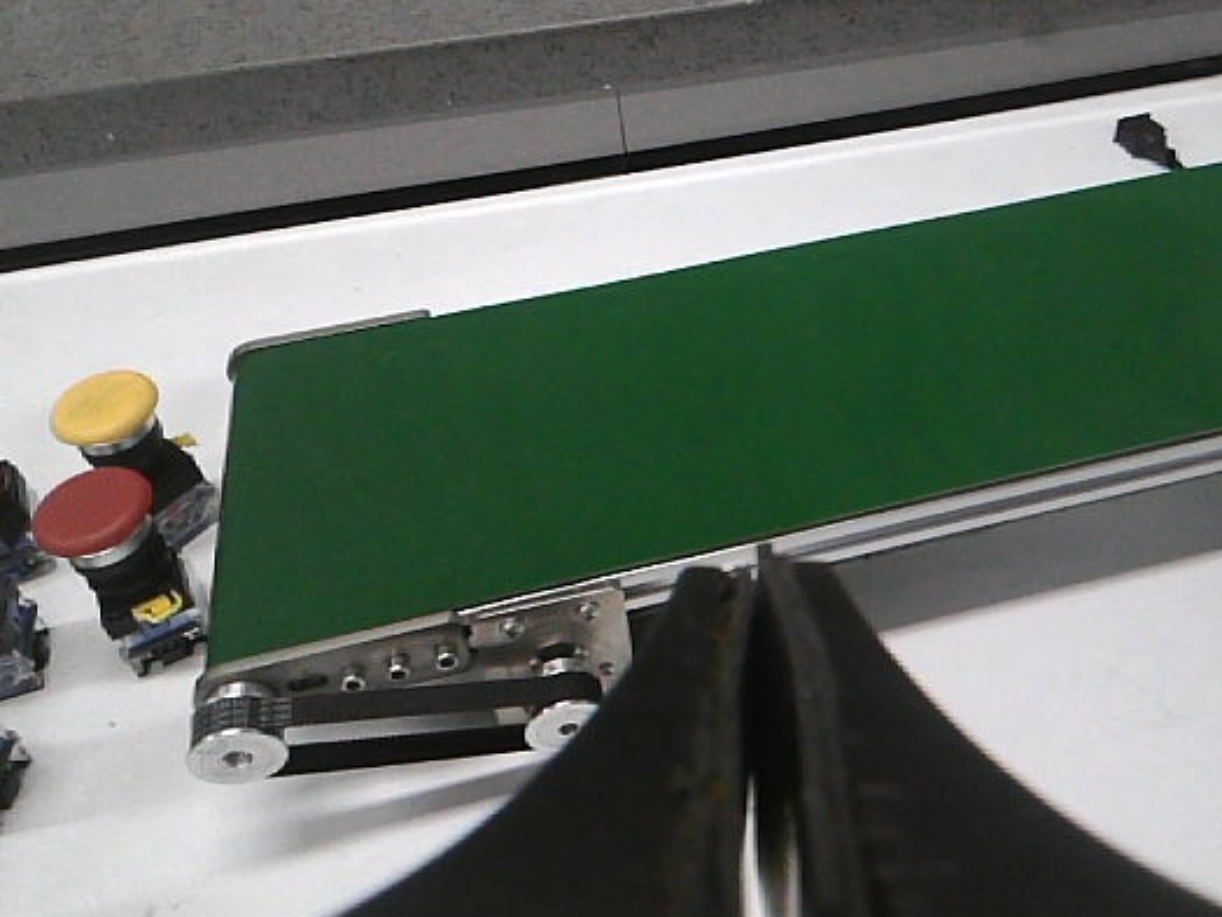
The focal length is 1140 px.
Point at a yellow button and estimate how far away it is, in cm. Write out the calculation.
Position in the image: (106, 407)
Edges: (54, 408), (155, 408)
Apparent size = 155 - 54 = 101 px
True size ≈ 3.7 cm
Depth = focal length × true size / apparent size = 1140 × 3.7 / 101 = 41.8 cm
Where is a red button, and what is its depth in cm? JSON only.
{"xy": [96, 509], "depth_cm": 39.5}
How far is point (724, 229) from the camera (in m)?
0.616
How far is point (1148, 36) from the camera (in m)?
0.681
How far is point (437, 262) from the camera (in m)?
0.605
